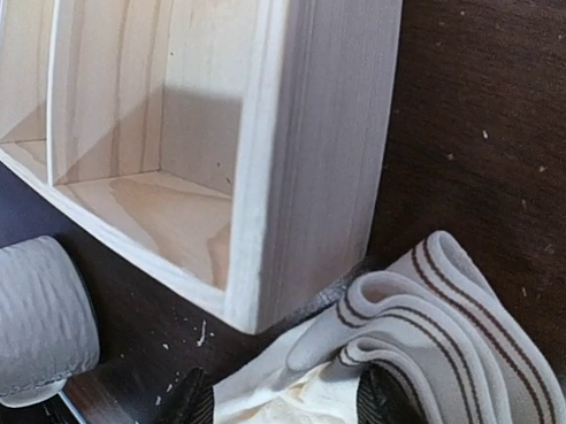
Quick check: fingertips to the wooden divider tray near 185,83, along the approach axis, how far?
7.6 cm
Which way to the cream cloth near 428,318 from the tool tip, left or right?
right
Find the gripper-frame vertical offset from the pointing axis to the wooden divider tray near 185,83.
6.4 cm up
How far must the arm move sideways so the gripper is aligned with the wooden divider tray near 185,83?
3.6 cm to the left
